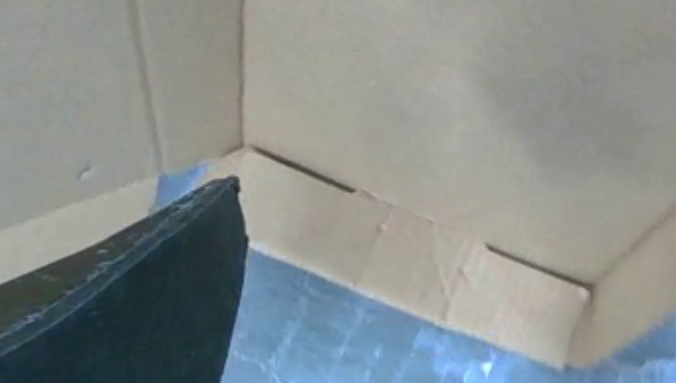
From where the picture was taken, the spot at (165,42) is about 0.238 meters away.
The distance from the camera to the spot at (86,38) comes out to 0.222 meters.
Between the spot at (284,314) and the spot at (405,20), the more distant from the lens is the spot at (284,314).
When the spot at (207,278) and the spot at (605,36) are compared by distance to the camera, the closer is the spot at (207,278).
The depth at the spot at (102,191) is 0.293 meters.
Going straight from the spot at (86,38) to the spot at (284,314) covers 0.127 meters.
